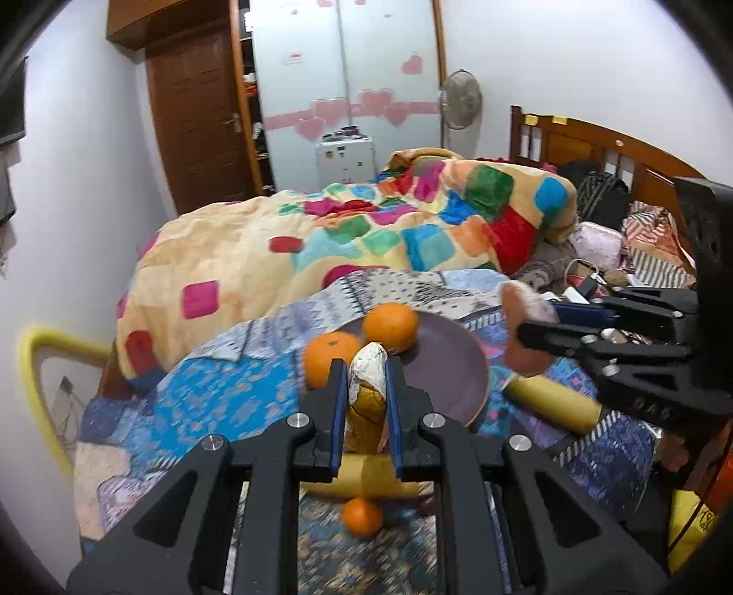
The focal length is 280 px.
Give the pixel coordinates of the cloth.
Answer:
(328,553)

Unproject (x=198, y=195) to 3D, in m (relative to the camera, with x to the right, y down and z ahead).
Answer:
(-1.580, -0.938, 2.175)

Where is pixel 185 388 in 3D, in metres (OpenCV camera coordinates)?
(-0.246, 0.126, 0.308)

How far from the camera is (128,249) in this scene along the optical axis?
141.5cm

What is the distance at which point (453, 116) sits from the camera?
4.796 feet

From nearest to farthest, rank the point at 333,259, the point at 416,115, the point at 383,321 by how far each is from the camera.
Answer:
the point at 383,321
the point at 333,259
the point at 416,115

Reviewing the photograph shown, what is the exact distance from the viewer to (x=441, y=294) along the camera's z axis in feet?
1.43

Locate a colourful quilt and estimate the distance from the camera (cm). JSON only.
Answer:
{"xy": [367, 238], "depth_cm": 64.7}

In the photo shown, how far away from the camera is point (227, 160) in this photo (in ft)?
6.88

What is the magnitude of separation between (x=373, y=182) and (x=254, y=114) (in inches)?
47.67

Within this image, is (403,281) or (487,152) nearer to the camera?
(403,281)

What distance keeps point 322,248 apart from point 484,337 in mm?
362

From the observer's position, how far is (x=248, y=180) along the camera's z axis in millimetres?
2256

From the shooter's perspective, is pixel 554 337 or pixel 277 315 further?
pixel 277 315

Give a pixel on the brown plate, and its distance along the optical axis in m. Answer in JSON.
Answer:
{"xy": [454, 365], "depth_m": 0.295}

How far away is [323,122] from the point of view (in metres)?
1.72

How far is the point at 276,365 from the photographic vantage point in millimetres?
326

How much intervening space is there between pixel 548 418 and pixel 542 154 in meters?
1.56

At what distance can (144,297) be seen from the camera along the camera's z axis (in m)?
0.52

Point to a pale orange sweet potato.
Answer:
(367, 388)

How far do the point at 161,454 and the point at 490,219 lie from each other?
0.82m
